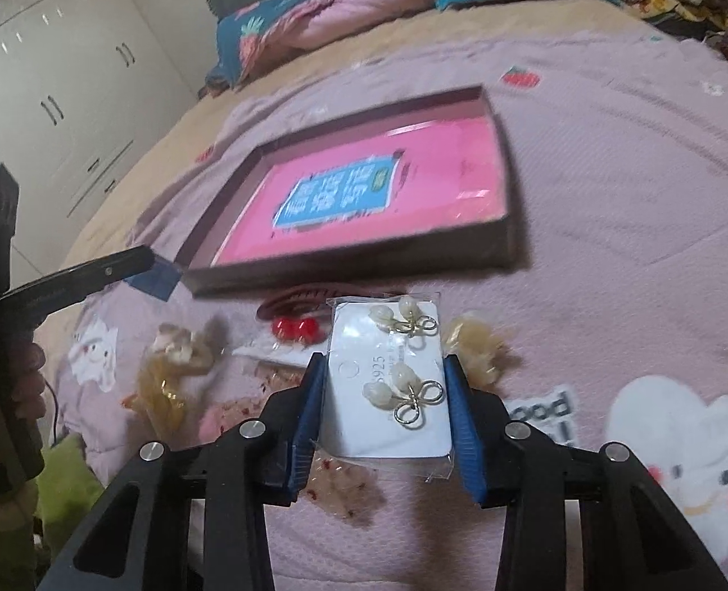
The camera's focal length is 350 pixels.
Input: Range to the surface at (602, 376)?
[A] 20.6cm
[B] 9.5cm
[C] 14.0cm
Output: C
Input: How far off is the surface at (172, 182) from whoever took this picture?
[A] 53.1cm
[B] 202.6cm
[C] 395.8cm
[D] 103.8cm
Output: A
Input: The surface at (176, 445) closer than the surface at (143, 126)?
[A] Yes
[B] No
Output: A
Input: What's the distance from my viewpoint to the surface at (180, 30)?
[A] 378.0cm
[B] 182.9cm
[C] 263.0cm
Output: B
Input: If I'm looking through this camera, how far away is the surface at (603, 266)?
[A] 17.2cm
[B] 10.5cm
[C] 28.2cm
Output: A
